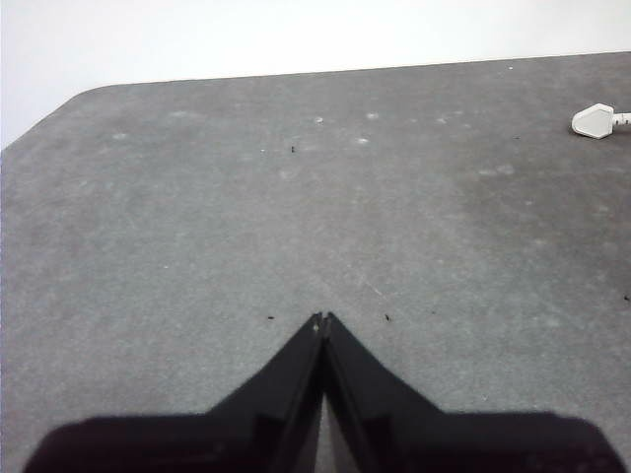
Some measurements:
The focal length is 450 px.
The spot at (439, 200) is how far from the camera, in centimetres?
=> Roughly 37 centimetres.
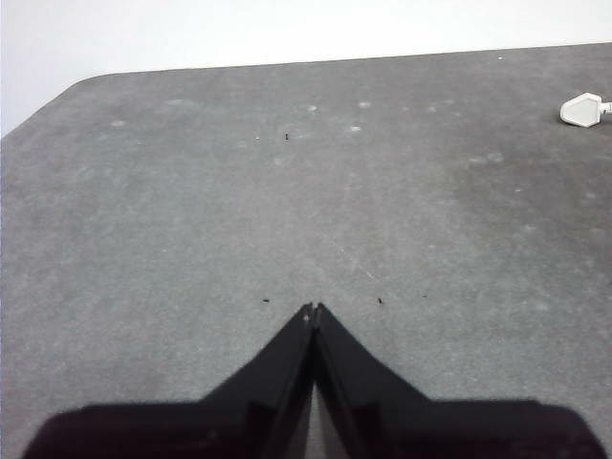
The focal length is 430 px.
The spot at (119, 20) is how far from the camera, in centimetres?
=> Roughly 67 centimetres.
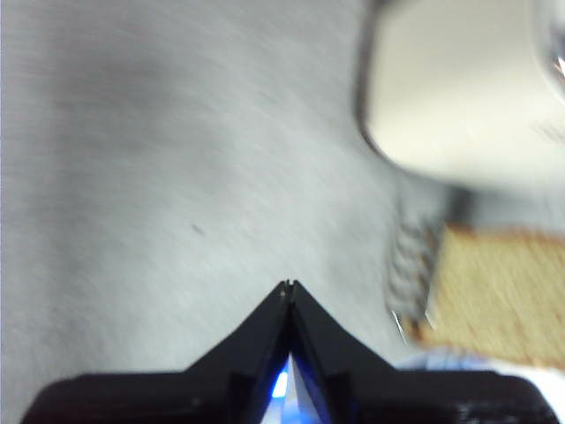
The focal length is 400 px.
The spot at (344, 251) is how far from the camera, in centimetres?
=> Roughly 34 centimetres.
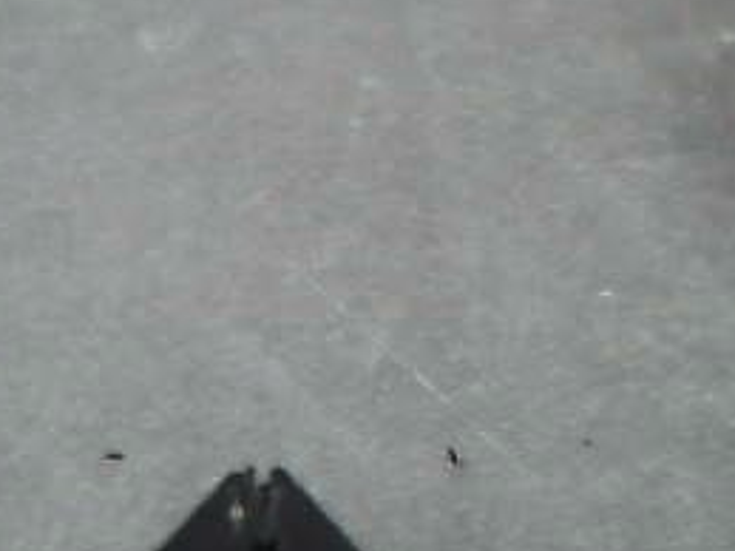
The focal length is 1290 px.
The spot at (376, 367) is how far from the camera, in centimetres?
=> Roughly 29 centimetres.
